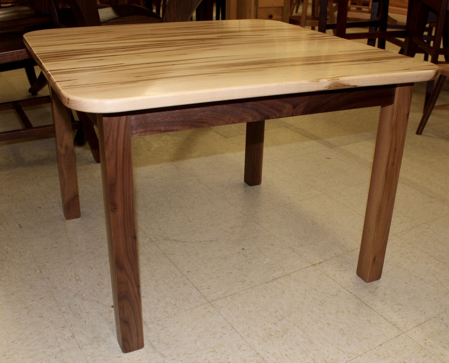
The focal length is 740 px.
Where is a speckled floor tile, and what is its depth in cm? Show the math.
Location: (305, 319)
Opposite edges: (213, 304), (399, 331)
Apparent size = √((399 - 213)² + (331 - 304)²) = 188 px
Physical size ≈ 41.4 cm
Distance = focal length · physical size / apparent size = 740 · 41.4 / 188 = 163.0 cm
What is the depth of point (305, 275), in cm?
179.5
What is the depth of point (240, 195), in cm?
218.9
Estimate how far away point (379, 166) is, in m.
1.648
